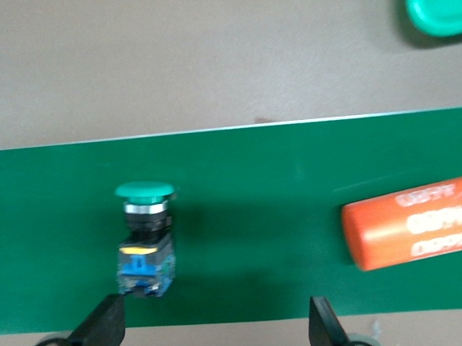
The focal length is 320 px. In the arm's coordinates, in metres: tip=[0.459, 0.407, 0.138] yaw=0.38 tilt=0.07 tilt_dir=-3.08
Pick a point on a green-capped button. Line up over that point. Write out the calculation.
Green-capped button: at (141, 192)
Where the gripper would land: (232, 259)
Offset right in the picture ≈ -0.060 m
Offset up in the picture ≈ 0.053 m
Picture right, in the arm's axes = (cos(yaw), sin(yaw)) = (cos(0.38), sin(0.38)) = (0.929, 0.371)
Picture up, in the arm's axes = (-sin(yaw), cos(yaw)) = (-0.371, 0.929)
Move = offset right × picture right + offset up × picture up = -0.060 × (0.929, 0.371) + 0.053 × (-0.371, 0.929) = (-0.075, 0.027) m
Goal = tip + move = (0.459, 0.407) + (-0.075, 0.027) = (0.384, 0.434) m
Length of the move = √((-0.075)² + 0.027²) = 0.080 m
Lined up already (within 0.02 m)? 0.080 ≥ 0.02, so no
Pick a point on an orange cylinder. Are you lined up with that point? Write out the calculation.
Orange cylinder: at (449, 216)
Where the gripper would land: (232, 259)
Offset right in the picture ≈ 0.143 m
Offset up in the picture ≈ 0.037 m
Picture right, in the arm's axes = (cos(yaw), sin(yaw)) = (cos(0.38), sin(0.38)) = (0.929, 0.371)
Picture up, in the arm's axes = (-sin(yaw), cos(yaw)) = (-0.371, 0.929)
Move = offset right × picture right + offset up × picture up = 0.143 × (0.929, 0.371) + 0.037 × (-0.371, 0.929) = (0.119, 0.087) m
Goal = tip + move = (0.459, 0.407) + (0.119, 0.087) = (0.578, 0.494) m
Length of the move = √(0.119² + 0.087²) = 0.147 m
Lined up (within 0.02 m)? 0.147 ≥ 0.02, so no
